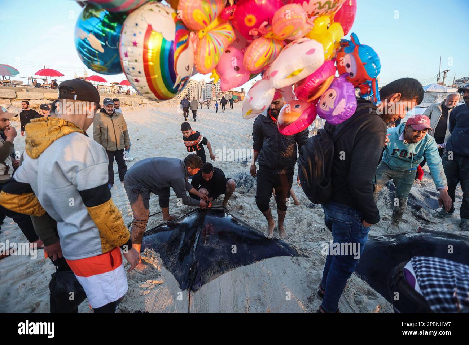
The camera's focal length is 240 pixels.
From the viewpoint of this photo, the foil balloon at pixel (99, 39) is 1.23 meters away.
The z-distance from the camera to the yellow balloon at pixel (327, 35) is 1.50 meters.
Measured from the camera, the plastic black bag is 1.48 meters away.
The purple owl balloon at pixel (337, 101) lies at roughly 1.44 meters from the camera.
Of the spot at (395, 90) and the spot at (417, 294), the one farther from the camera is the spot at (395, 90).
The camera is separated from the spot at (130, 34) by 1.18 meters.
